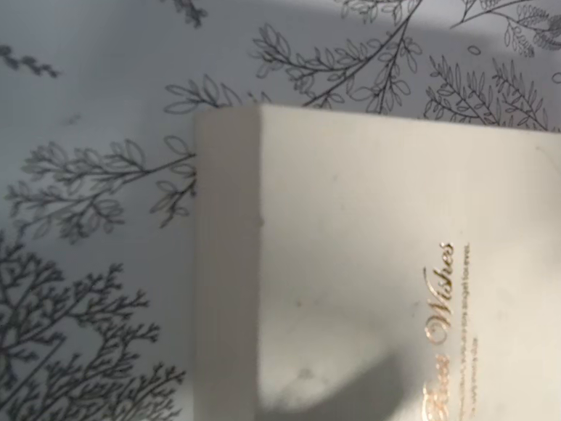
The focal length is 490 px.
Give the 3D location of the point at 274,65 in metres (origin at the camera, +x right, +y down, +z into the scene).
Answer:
(0.000, -0.033, 0.121)

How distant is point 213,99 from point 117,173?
0.02 metres

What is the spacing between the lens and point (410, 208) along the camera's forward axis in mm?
96

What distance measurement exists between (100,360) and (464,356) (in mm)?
76

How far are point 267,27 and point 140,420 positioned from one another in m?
0.09

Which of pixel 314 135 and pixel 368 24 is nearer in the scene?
pixel 314 135

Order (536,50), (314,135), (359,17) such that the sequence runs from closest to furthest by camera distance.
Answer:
(314,135), (359,17), (536,50)

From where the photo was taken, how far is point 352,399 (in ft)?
0.31

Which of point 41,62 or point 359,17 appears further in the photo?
point 359,17

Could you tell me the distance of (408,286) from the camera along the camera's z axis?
98mm

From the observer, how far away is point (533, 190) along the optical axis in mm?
112

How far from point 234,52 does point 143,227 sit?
0.04 meters

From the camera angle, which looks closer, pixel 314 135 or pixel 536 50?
pixel 314 135

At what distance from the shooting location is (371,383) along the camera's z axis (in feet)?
0.32

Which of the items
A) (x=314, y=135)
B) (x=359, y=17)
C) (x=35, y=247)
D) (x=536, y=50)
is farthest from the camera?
(x=536, y=50)

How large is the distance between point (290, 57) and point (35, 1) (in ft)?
0.16

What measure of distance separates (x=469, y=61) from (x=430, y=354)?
0.09 meters

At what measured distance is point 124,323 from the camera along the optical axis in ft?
0.38

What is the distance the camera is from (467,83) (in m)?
0.15

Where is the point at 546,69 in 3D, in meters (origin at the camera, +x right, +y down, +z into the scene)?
(0.100, -0.050, 0.164)

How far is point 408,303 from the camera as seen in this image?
9.9 cm

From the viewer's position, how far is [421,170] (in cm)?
9.6

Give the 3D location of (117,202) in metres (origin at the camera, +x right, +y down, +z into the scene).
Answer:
(-0.030, -0.002, 0.112)
